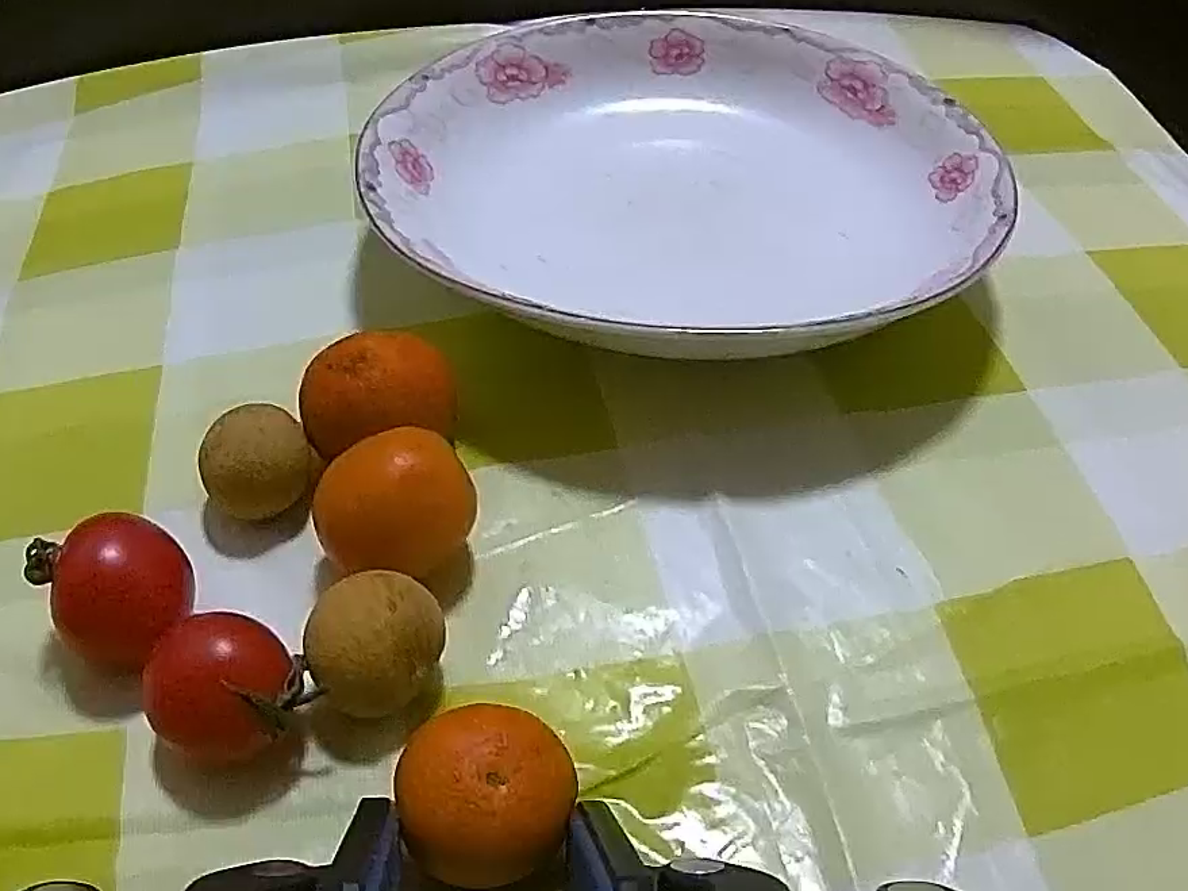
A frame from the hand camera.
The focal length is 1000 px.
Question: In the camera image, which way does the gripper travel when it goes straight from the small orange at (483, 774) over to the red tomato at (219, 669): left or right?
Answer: Left.

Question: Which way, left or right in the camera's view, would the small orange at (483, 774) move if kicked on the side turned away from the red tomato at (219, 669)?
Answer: Left.

